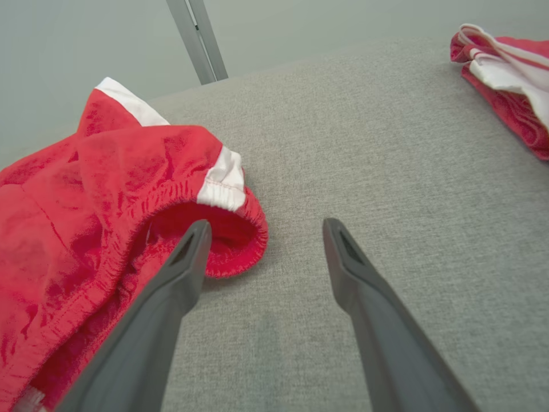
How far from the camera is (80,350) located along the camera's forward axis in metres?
0.142

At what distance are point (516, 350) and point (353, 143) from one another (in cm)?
14.8

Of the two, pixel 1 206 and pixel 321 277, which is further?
pixel 1 206

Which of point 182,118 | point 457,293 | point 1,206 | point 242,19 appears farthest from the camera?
point 242,19

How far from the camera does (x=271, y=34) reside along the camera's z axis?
648 millimetres

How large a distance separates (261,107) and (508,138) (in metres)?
0.198

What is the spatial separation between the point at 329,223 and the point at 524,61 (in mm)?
198

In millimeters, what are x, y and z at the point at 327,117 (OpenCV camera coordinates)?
(45, -75, 242)

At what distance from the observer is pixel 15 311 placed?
0.486 feet

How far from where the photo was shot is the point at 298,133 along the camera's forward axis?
0.772 ft

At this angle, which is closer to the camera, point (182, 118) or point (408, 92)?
point (408, 92)

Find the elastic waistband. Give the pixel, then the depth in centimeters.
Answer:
(233, 229), 15.5 centimeters

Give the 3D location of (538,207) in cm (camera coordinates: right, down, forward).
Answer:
(13.7, 0.1, 15.1)

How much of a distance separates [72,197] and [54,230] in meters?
0.023

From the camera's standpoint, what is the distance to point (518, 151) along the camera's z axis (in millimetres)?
177

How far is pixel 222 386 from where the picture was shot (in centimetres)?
13.0

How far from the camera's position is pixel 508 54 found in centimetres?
20.1

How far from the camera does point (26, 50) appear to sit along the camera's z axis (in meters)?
0.620
